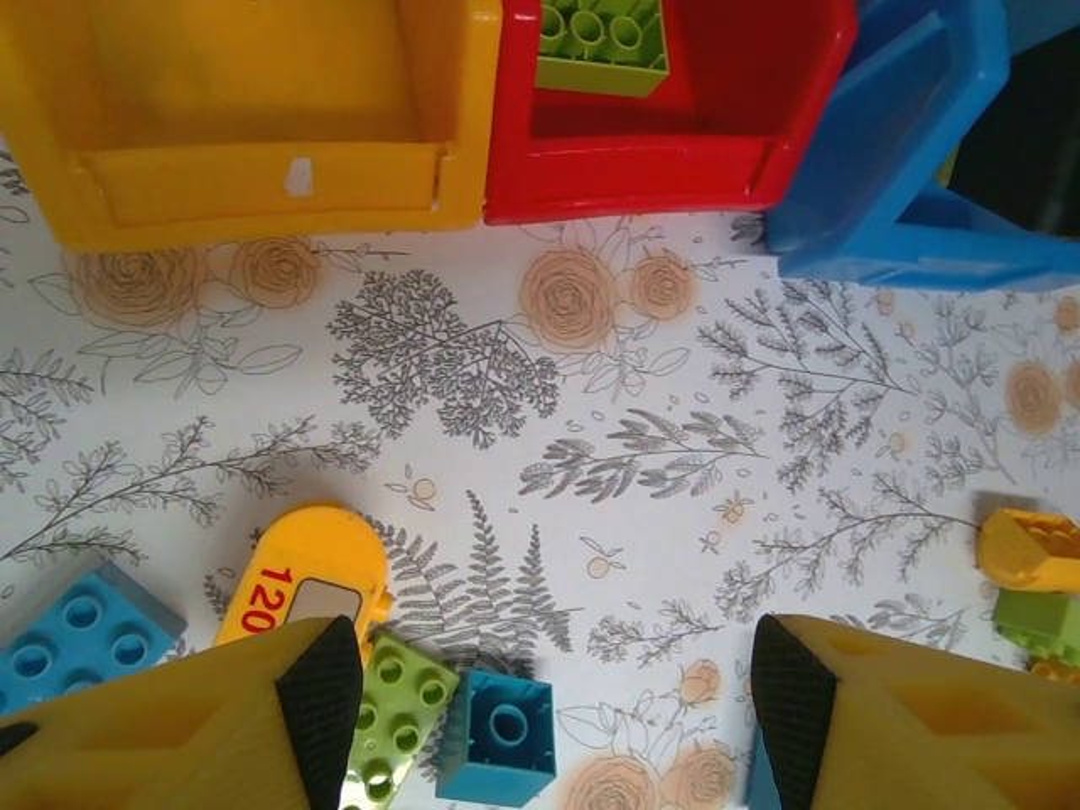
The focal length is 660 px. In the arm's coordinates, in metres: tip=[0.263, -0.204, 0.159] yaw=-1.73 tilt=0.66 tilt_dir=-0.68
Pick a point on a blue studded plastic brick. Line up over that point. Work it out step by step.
Blue studded plastic brick: pixel (496, 746)
Spot straight below the gripper: (406, 548)
Offset right in the picture ≈ 0.025 m
Offset up in the picture ≈ -0.063 m
Picture right, in the arm's axes = (cos(yaw), sin(yaw)) = (cos(-1.73), sin(-1.73)) = (-0.159, -0.987)
Picture up, in the arm's axes = (-sin(yaw), cos(yaw)) = (0.987, -0.159)
Move = offset right * picture right + offset up * picture up = 0.025 * (-0.159, -0.987) + (-0.063) * (0.987, -0.159) = (-0.066, -0.015) m
New position = tip + move = (0.263, -0.204) + (-0.066, -0.015) = (0.197, -0.219) m
Distance to move = sqrt((-0.066)^2 + (-0.015)^2) = 0.068 m
Lined up before the move (within 0.02 m)? 0.068 >= 0.02, so no
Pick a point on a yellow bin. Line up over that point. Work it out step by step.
Yellow bin: pixel (166, 122)
Spot straight below the gripper: (406, 548)
Offset right in the picture ≈ -0.079 m
Offset up in the picture ≈ 0.140 m
Picture right, in the arm's axes = (cos(yaw), sin(yaw)) = (cos(-1.73), sin(-1.73)) = (-0.159, -0.987)
Picture up, in the arm's axes = (-sin(yaw), cos(yaw)) = (0.987, -0.159)
Move = offset right * picture right + offset up * picture up = -0.079 * (-0.159, -0.987) + 0.140 * (0.987, -0.159) = (0.151, 0.056) m
New position = tip + move = (0.263, -0.204) + (0.151, 0.056) = (0.414, -0.148) m
Distance to move = sqrt(0.151^2 + 0.056^2) = 0.161 m
Lined up before the move (within 0.02 m)? 0.161 >= 0.02, so no
